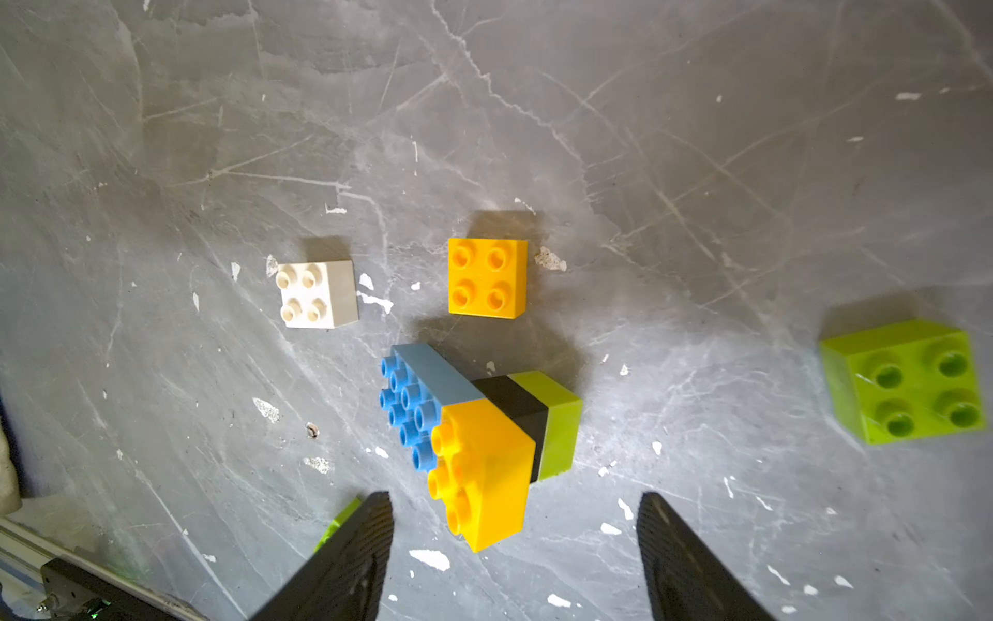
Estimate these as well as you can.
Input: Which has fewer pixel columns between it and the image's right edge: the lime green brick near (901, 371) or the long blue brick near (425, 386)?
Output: the lime green brick
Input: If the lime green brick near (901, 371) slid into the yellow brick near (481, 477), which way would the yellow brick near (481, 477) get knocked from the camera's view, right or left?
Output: left
